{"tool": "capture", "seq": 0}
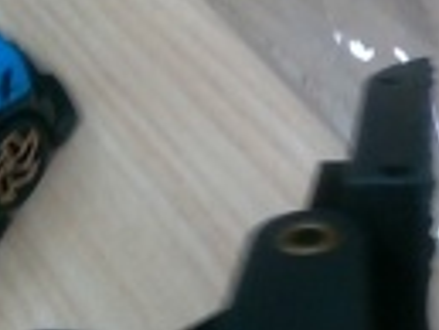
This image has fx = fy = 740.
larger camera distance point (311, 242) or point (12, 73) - Point (12, 73)
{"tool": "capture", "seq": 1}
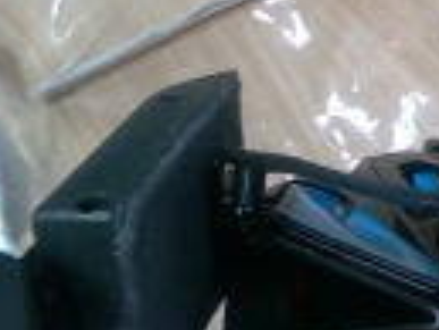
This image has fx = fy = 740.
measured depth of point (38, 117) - 14.9 inches
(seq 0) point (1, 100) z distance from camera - 7.1 inches
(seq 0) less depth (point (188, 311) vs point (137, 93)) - Point (188, 311)
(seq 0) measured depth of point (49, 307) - 6.9 inches
